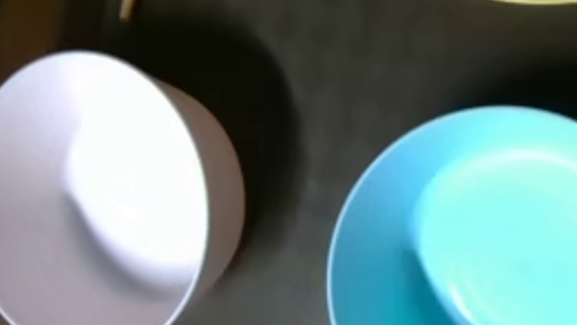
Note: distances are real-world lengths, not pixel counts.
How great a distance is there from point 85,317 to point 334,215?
11.4 centimetres

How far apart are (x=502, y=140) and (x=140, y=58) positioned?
173 mm

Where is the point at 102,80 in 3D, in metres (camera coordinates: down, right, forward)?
(-0.033, -0.072, 0.307)

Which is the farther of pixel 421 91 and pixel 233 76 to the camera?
pixel 233 76

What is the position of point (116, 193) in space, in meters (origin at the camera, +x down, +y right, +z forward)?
(0.014, -0.075, 0.345)

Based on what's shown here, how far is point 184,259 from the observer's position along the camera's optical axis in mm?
330

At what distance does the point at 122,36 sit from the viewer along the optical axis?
13.45 inches

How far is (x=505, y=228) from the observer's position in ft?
0.838

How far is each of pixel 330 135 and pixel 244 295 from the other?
80 millimetres

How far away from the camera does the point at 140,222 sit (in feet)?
1.116

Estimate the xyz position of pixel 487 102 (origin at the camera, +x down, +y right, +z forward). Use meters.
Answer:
(-0.023, 0.076, 0.265)

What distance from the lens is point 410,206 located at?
10.16 inches

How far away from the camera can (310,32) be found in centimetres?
29.8

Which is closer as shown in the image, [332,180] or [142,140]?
[332,180]

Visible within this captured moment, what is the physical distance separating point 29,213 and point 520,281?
0.215 metres

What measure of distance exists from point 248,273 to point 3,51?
0.168 metres

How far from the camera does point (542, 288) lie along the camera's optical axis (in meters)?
0.252

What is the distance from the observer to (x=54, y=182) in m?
0.349

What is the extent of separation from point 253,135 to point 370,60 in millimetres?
61

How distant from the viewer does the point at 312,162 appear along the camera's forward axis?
30.0 centimetres
